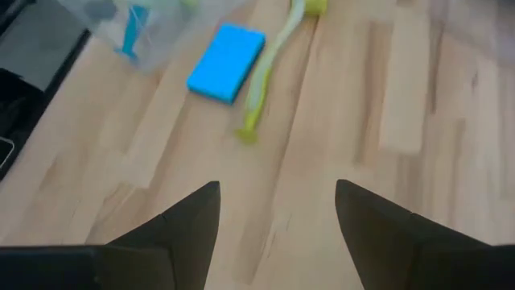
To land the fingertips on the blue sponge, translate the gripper 0.056 m to the left, 0.022 m up and 0.230 m forward.
